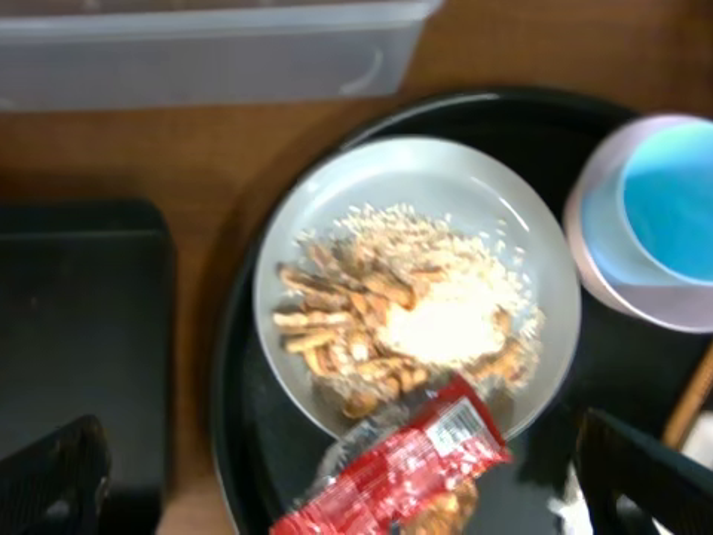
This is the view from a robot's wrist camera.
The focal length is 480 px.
For a person facing the camera, which one is on their left, the red wrapper at (427, 455) or the light blue cup at (694, 201)?
the light blue cup
If the goal is to get the shallow black tray at (3, 342) farther from the photo's vertical midline, should I tap its right or left side?
right
Taking max over x of the image's centre point and the light blue cup at (694, 201), which would be picked, the centre or the object?
the object
Swinging the camera to the left, is the white plate at (525, 250) lost from view earlier or later than the middle of the current shot?
earlier
